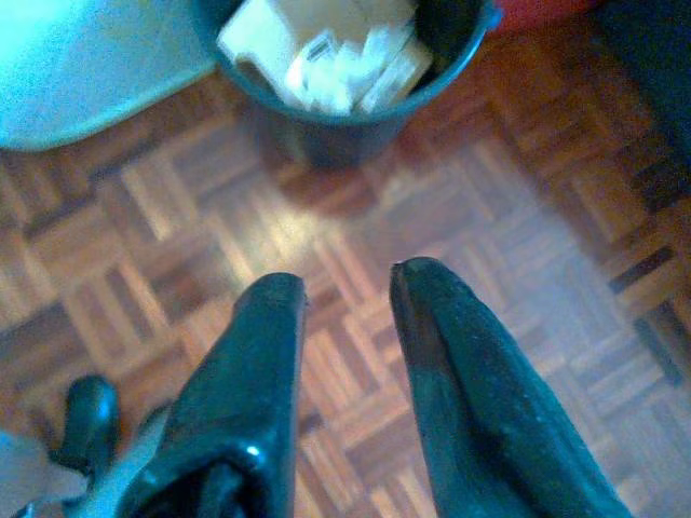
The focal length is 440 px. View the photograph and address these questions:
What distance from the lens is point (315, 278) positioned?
682mm

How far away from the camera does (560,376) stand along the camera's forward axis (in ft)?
2.280

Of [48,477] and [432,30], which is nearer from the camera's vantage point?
[48,477]

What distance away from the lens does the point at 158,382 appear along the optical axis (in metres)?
0.663

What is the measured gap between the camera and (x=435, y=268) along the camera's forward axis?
95mm

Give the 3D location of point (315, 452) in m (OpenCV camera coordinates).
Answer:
(-0.044, 0.300, 0.665)

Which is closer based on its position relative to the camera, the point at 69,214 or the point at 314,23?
the point at 314,23

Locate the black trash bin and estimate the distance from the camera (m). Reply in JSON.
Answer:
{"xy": [346, 97], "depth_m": 0.556}

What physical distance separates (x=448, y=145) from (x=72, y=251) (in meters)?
0.613

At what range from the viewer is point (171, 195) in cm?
68.1

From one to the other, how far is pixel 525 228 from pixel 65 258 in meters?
0.724

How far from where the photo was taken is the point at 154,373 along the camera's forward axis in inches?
26.11

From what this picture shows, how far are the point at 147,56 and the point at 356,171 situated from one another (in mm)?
335

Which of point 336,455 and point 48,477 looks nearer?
point 48,477

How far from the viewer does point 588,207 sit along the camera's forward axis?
712mm

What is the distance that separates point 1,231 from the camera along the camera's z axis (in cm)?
66.9

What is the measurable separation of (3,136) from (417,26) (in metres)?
0.576

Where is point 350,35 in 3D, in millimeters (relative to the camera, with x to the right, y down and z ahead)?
(7, -292, 571)
